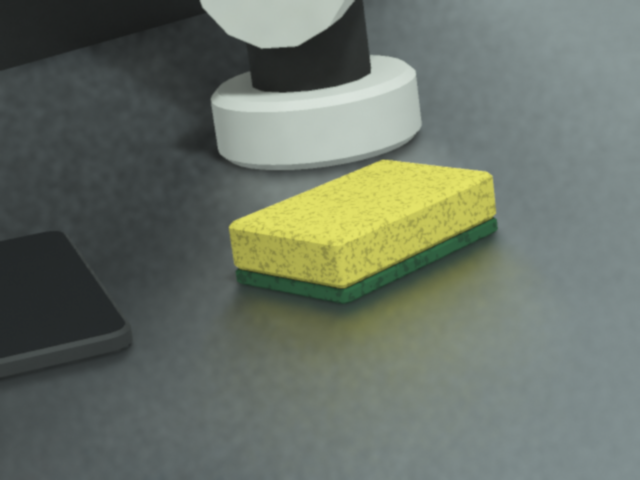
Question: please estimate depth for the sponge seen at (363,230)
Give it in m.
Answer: 0.669 m

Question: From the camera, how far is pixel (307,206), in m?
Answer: 0.707 m

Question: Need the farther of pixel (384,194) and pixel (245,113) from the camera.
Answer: pixel (245,113)

